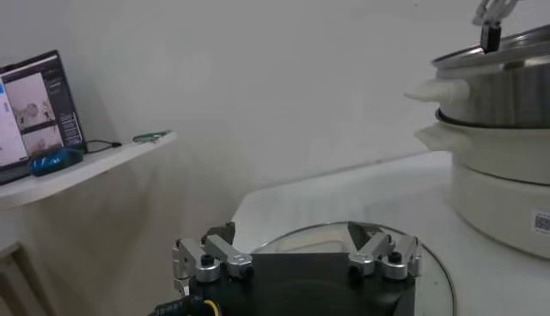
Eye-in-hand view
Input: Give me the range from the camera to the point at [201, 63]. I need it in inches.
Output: 27.3 inches.
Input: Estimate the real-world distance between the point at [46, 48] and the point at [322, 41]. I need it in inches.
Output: 28.6 inches.
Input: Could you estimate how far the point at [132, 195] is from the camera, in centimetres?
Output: 82.9 centimetres.
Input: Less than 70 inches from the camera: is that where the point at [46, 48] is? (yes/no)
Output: Yes.
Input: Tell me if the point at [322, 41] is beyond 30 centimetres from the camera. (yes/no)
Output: Yes.
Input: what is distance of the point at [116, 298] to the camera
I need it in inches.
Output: 37.3 inches.
